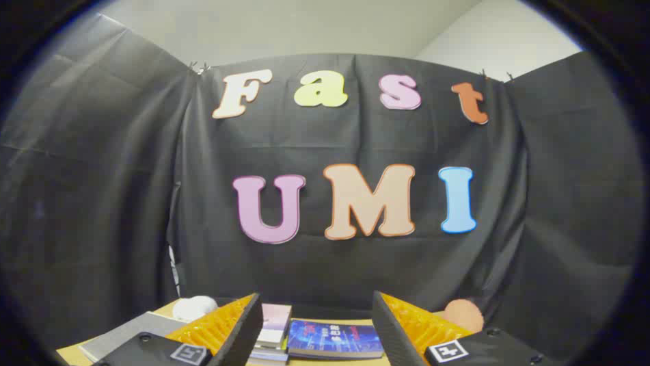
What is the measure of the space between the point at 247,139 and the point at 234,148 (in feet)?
0.246

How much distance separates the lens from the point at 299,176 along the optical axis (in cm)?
89.0

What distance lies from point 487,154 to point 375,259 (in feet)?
2.579

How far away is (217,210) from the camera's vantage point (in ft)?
2.920

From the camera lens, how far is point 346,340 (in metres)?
0.465

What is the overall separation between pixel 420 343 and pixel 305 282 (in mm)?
863

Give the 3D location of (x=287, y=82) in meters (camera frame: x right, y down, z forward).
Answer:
(-0.179, -0.568, 0.984)

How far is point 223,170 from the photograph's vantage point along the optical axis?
0.918 m

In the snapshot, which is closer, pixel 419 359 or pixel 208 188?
pixel 419 359

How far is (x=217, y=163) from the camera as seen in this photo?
0.921m

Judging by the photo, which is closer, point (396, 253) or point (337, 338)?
point (337, 338)

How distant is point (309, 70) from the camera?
99.8cm

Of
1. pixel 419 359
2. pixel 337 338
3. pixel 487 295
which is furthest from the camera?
pixel 487 295

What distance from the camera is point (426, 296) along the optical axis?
0.759 metres

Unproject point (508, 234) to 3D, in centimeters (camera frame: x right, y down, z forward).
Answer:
(87.6, 23.8, 77.3)

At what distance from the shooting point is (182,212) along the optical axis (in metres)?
0.888

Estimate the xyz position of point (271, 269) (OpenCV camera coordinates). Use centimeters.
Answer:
(-22.4, 40.5, 84.8)

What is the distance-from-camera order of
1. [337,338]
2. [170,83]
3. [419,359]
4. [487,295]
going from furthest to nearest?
1. [170,83]
2. [487,295]
3. [337,338]
4. [419,359]

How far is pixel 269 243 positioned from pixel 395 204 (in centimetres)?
53.8

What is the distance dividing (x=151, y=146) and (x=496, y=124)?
165.5 cm

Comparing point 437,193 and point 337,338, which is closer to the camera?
point 337,338

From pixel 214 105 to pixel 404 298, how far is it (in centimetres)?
136.2

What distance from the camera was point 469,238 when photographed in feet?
2.611
